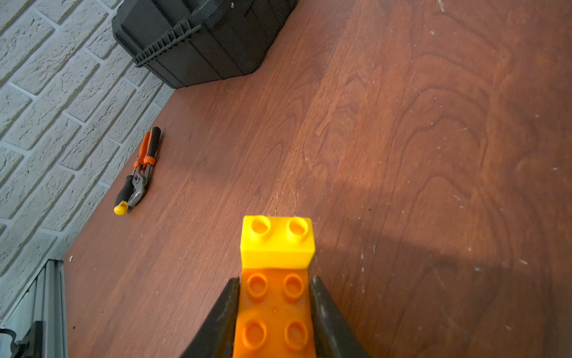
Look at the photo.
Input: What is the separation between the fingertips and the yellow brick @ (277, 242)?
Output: 2.6 cm
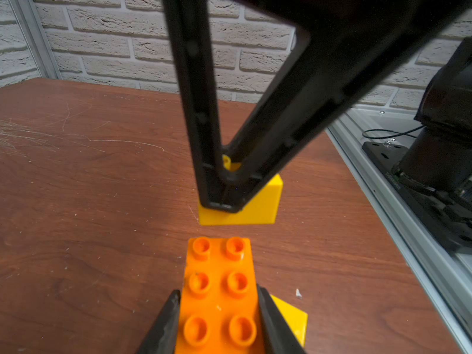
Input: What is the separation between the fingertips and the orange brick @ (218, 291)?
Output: 0.7 cm
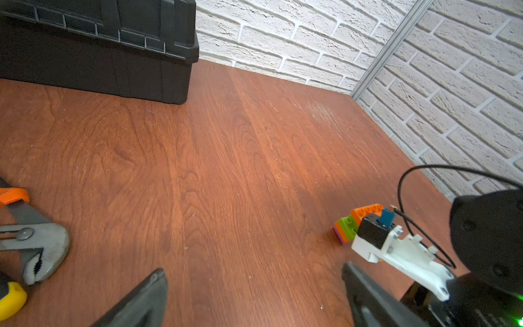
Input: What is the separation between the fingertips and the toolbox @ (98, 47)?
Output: 36.9 cm
